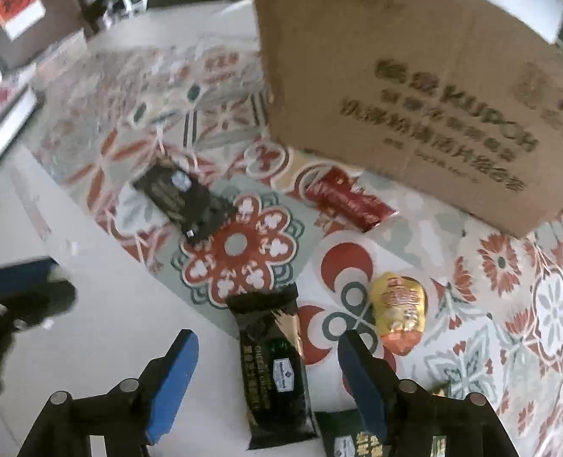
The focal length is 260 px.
### Measure the straight-line distance from point <200, 374> to point <363, 142>. Give it in metres.
0.181

### What is the distance between the camera and point <200, 374>? Give it in metres.
0.133

### What distance is point <363, 142> from the camera at? Give it in metres.
0.166

### distance from camera to point <177, 167>? Give it in metres.
0.190

### What's the distance from my viewpoint to point <468, 326>? Give it in metres.
0.136

### Could you work out the distance between point <468, 326> and point <403, 168>? Give it in metres.
0.119

### Can you measure point <186, 398> to point <177, 167>? Give it in metres.
0.165

